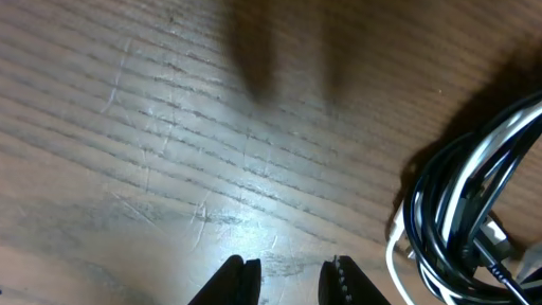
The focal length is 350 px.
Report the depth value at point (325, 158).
About 140 mm.
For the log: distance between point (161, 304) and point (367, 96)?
Looks like 139 mm.
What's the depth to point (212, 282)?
77 mm, roughly.
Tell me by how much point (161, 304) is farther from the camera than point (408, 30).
Just about 53 mm.
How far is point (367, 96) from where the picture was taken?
The depth is 129 mm.
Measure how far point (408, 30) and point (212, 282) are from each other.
Roughly 104 mm in a straight line.
